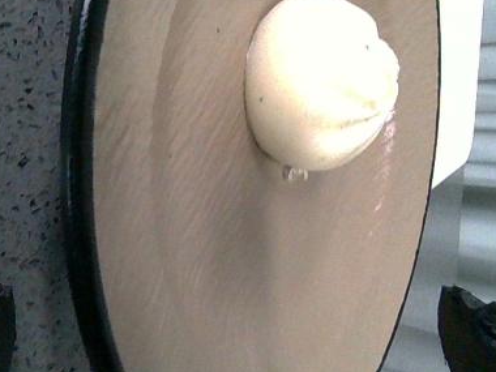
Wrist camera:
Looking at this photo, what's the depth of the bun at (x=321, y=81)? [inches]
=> 5.7
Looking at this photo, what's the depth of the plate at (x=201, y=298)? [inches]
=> 5.9
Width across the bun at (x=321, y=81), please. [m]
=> 0.046
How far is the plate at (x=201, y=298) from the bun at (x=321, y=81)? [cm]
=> 7.0
